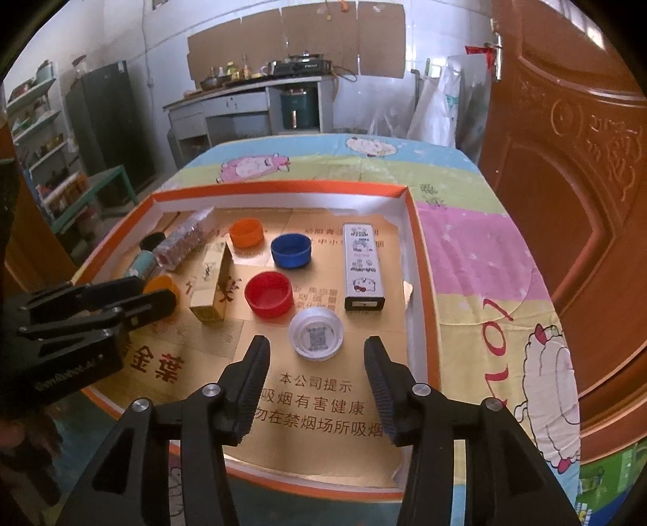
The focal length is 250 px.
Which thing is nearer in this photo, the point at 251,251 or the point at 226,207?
the point at 251,251

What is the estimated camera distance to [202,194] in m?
0.246

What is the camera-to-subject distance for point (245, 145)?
44.4 centimetres

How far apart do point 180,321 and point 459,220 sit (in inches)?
10.69

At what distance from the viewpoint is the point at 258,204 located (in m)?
0.245

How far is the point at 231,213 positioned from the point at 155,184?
8.359 feet

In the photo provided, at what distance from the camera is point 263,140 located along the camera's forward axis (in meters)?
0.452

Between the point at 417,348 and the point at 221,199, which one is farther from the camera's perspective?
the point at 221,199

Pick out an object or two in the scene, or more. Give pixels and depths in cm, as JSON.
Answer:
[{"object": "white cap", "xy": [316, 332], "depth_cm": 13.8}]

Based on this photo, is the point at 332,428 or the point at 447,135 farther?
the point at 447,135

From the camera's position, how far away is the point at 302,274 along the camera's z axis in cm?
18.0

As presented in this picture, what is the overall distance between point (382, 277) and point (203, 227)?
168mm

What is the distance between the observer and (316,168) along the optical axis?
0.317 meters

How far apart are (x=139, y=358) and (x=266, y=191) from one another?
0.618 feet

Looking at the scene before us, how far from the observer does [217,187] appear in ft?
0.781

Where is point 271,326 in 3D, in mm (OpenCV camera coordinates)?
(-29, 31, 152)

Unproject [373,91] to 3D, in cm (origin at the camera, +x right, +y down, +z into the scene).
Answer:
(39.8, -135.7, 142.3)

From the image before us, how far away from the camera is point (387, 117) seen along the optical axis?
3.218ft
